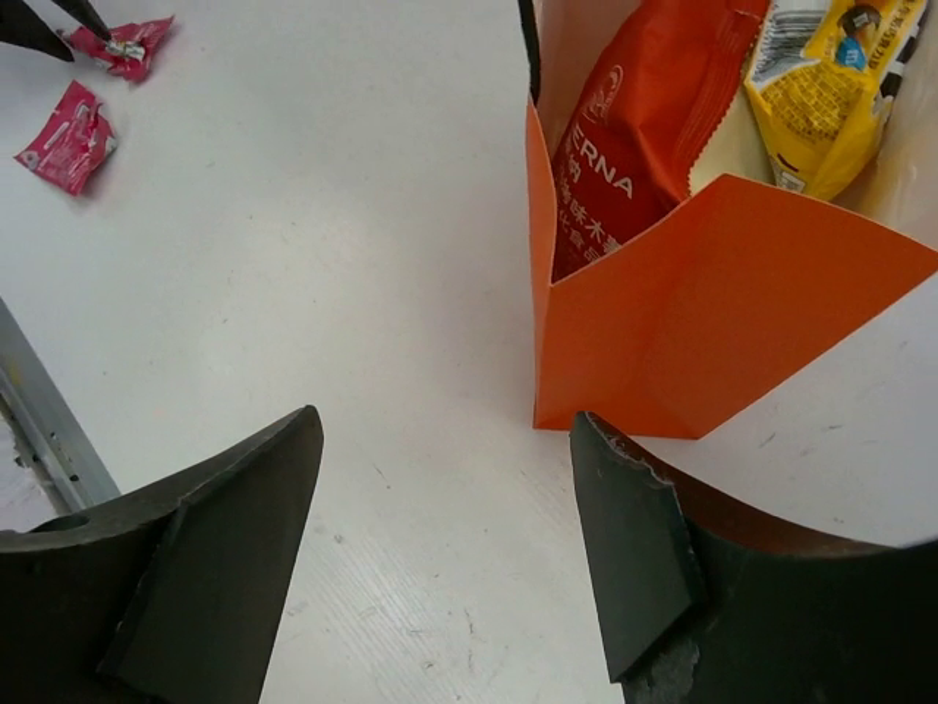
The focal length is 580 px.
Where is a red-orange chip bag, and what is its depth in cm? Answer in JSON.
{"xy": [635, 140], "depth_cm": 19.1}
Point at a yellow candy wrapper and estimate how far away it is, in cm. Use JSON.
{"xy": [822, 79], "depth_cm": 19.0}
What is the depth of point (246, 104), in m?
0.500
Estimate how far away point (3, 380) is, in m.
0.456
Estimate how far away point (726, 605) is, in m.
0.063
